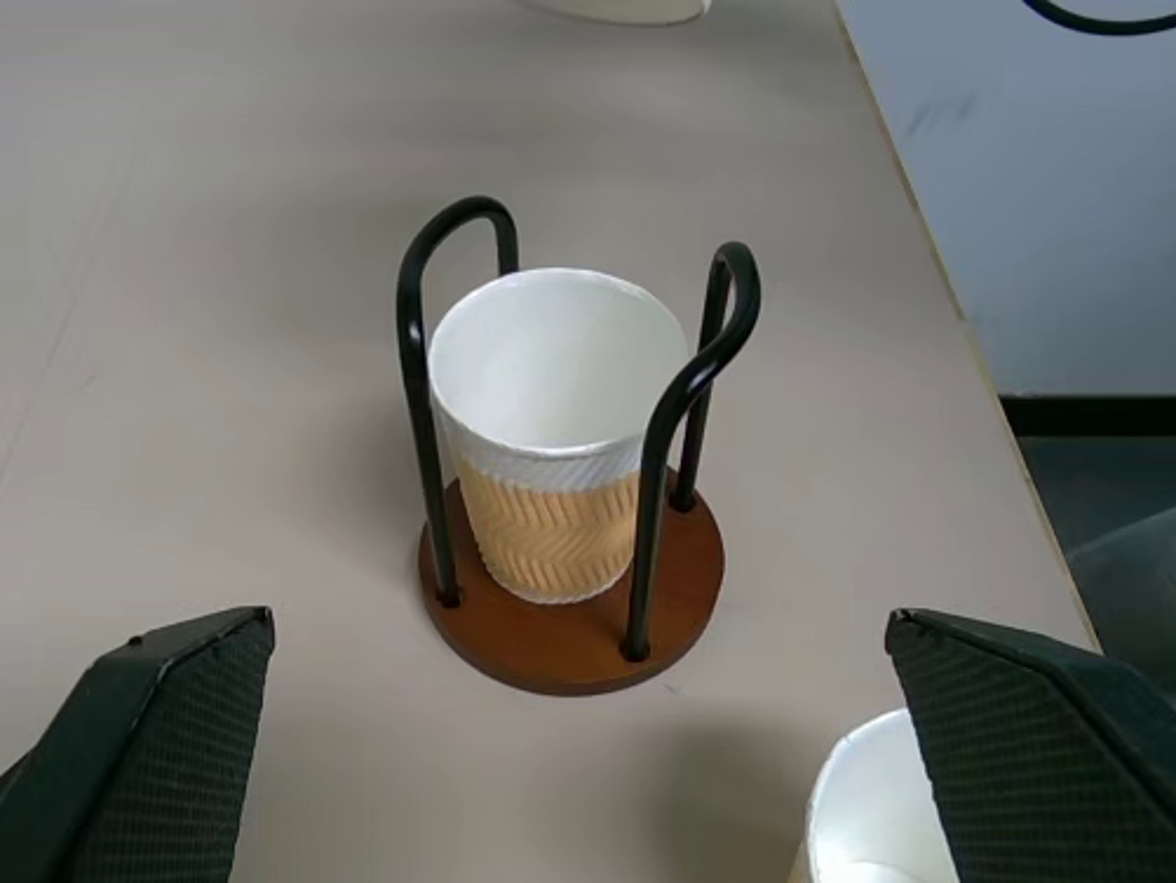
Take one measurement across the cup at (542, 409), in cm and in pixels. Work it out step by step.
Physical size ≈ 10.4 cm
Edges: (494, 578), (583, 271)
Apparent size = sqrt((583 - 494)^2 + (578 - 271)^2) = 320 px
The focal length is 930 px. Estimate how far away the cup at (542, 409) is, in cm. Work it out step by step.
Depth = focal length * physical size / apparent size = 930 * 10.4 / 320 = 30.2 cm
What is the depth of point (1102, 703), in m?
0.072
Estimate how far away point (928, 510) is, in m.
0.350
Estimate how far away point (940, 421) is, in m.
0.374
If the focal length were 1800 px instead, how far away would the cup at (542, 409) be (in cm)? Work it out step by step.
Depth = focal length * physical size / apparent size = 1800 * 10.4 / 320 = 58.5 cm
